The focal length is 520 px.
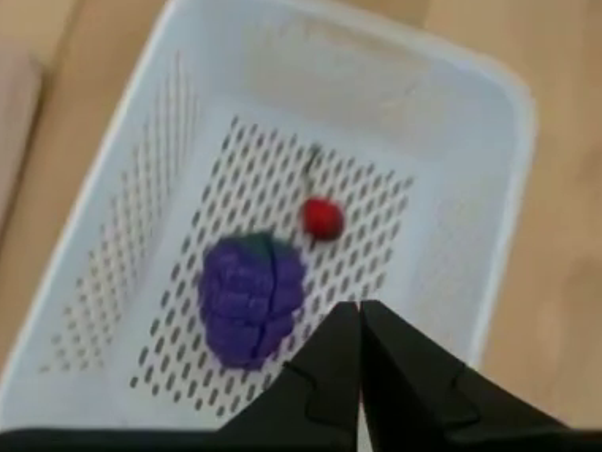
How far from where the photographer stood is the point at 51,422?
0.20m

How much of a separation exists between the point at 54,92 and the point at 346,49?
0.555ft

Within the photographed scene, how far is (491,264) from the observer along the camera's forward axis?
0.19 meters

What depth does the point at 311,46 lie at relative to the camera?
0.23 m

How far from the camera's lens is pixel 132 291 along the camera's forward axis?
0.815 feet

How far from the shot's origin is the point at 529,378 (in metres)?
0.27

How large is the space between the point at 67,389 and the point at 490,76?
212mm

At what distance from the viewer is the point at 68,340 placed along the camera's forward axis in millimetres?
197

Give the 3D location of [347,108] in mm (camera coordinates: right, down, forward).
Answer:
(24, -61, 267)

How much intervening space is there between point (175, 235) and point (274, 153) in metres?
0.07

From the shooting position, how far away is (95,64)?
293mm

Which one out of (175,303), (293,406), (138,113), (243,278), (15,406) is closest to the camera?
(293,406)

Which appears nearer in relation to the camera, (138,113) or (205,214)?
(138,113)

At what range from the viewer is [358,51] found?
0.22 metres

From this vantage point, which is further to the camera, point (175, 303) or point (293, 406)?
point (175, 303)

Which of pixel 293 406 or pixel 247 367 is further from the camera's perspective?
pixel 247 367

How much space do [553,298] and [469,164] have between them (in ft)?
0.34

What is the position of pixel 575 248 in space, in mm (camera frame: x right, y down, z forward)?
(159, 13, 292)

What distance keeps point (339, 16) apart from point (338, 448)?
0.20 metres

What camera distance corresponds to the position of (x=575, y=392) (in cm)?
27.4

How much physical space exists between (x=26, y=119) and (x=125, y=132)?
0.11 m

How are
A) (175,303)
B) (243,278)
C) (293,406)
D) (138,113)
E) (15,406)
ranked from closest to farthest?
(293,406) → (15,406) → (138,113) → (243,278) → (175,303)

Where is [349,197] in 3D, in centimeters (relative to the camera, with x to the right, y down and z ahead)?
(2.7, -1.6, 28.3)
